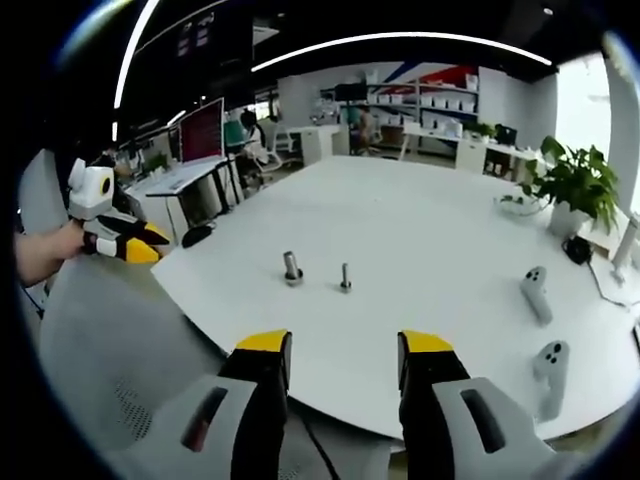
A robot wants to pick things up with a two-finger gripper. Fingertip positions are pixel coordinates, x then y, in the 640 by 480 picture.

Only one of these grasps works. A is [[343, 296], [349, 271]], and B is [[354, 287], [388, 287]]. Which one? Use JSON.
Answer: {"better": "A", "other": "misses"}

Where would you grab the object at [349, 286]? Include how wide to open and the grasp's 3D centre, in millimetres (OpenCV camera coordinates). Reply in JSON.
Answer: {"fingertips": [[336, 282], [357, 284]], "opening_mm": 38, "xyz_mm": [22, 76, 375]}

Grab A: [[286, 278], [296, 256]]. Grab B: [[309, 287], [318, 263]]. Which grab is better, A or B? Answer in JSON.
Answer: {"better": "A", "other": "misses"}

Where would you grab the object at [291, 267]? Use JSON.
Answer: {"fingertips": [[276, 274], [305, 259]]}

